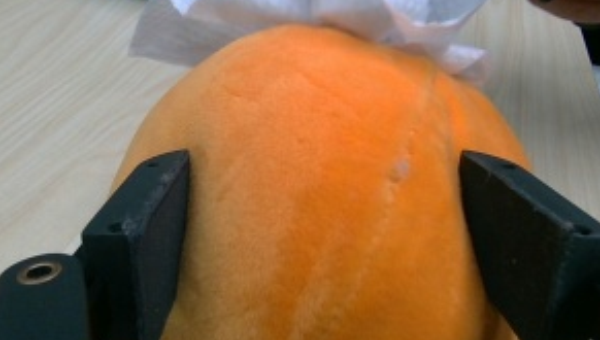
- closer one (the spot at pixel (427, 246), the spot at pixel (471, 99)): The spot at pixel (427, 246).
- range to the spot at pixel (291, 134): 8.9 cm.
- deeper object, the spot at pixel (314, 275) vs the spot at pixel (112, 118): The spot at pixel (112, 118).
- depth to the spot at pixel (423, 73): 11.8 cm.
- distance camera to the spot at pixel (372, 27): 12.7 cm.
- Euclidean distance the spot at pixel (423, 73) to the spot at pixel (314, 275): 6.6 cm.
